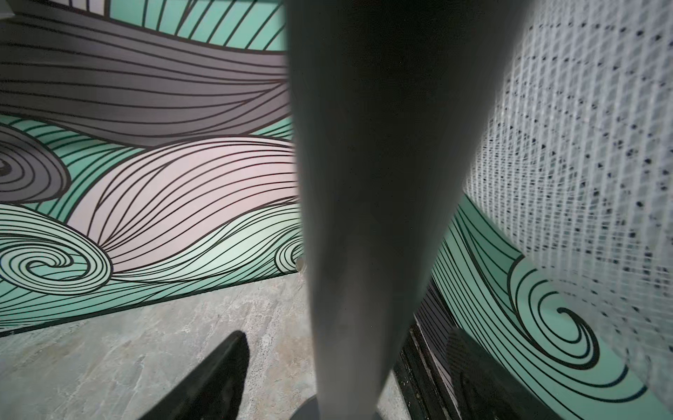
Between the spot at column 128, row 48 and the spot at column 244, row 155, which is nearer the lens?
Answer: The spot at column 128, row 48
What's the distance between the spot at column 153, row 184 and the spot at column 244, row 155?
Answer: 11.4 centimetres
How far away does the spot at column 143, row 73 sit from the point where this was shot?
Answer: 21.6 centimetres
